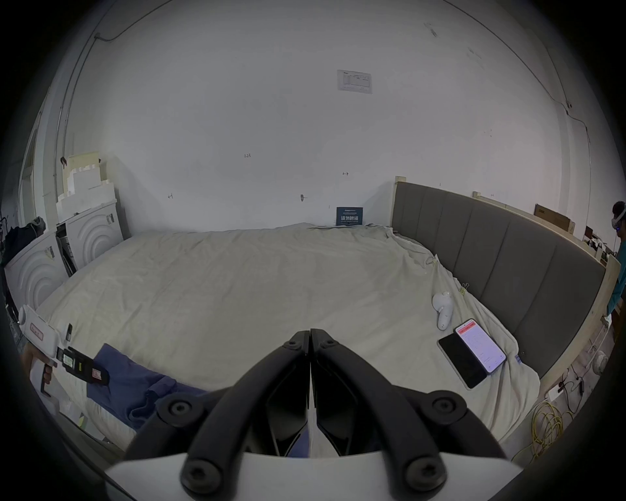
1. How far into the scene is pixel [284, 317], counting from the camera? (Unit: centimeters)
Estimated at 45 centimeters.
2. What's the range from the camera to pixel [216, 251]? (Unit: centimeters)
80 centimeters, roughly.
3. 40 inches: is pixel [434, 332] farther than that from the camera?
no
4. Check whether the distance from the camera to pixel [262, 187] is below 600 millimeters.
no
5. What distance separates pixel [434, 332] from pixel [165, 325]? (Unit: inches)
They're about 28 inches apart.
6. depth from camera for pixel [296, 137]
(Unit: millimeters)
The camera is 986 millimeters from pixel [296, 137].
